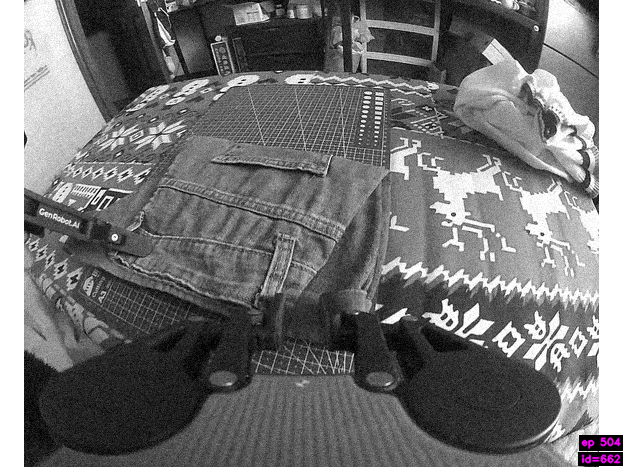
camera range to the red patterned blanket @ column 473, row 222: 22.0 cm
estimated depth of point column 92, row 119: 103.8 cm
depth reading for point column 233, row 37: 131.5 cm
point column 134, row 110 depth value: 49.8 cm
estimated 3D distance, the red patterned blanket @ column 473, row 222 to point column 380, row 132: 16.8 cm
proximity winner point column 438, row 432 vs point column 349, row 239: point column 438, row 432
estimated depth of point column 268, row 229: 20.6 cm
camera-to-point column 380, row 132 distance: 31.6 cm
